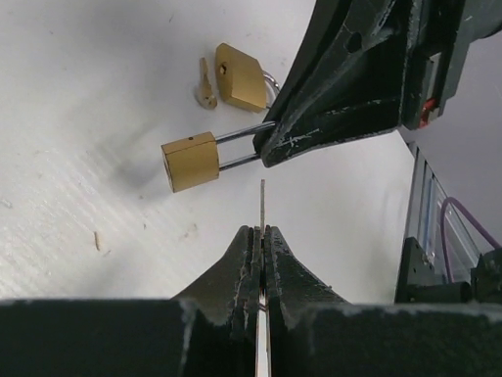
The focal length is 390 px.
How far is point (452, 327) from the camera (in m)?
0.033
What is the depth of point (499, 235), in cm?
69.2
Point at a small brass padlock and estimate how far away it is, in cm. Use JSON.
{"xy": [239, 70], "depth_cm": 29.4}
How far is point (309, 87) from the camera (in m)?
0.189
